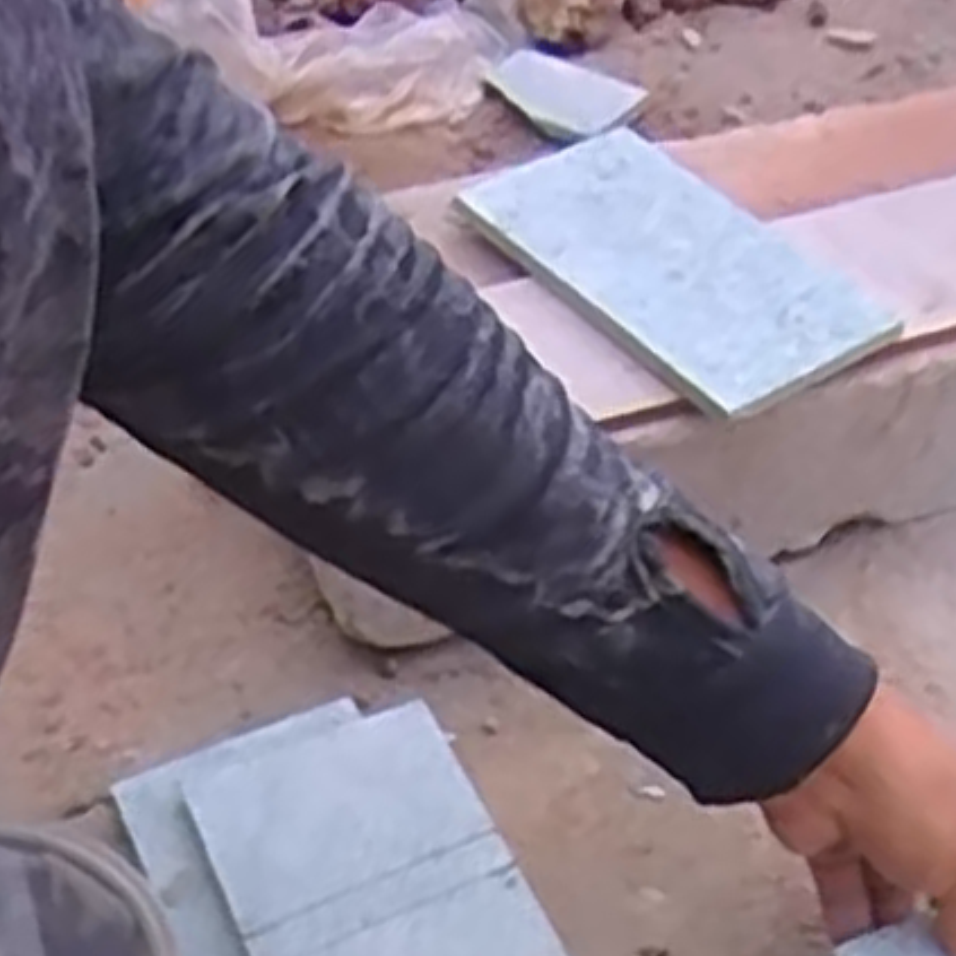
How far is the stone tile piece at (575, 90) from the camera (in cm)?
97.2
